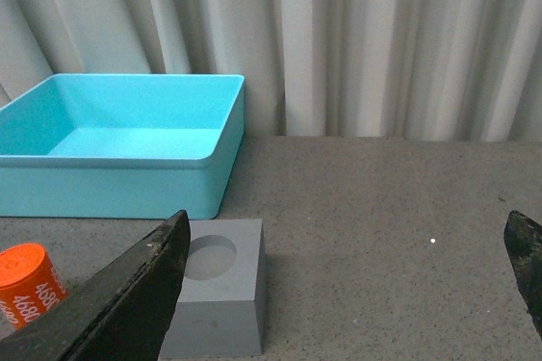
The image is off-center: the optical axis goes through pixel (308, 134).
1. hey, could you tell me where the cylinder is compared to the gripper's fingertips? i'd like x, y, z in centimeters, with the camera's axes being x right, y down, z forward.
(-23.0, 9.8, 20.4)
